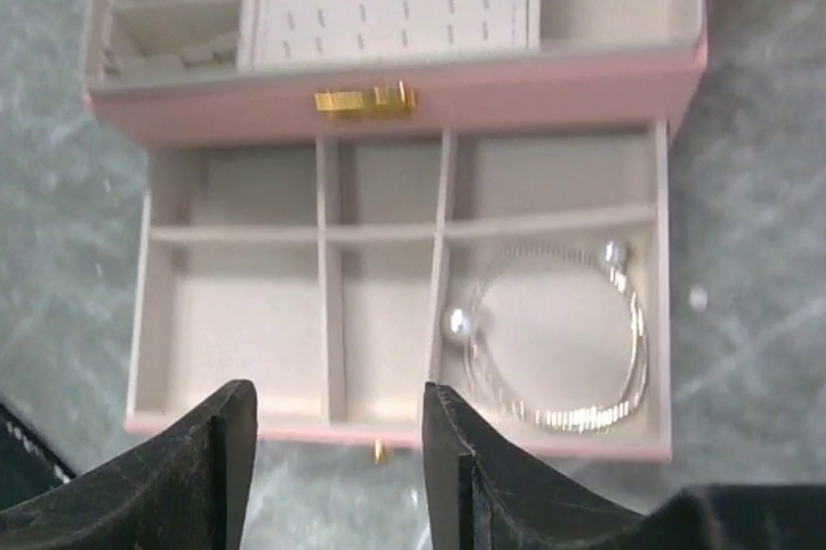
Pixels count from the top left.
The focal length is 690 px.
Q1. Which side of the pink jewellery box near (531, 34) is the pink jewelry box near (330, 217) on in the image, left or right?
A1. Left.

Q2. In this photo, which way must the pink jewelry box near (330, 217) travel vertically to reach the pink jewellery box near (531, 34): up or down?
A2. Up.

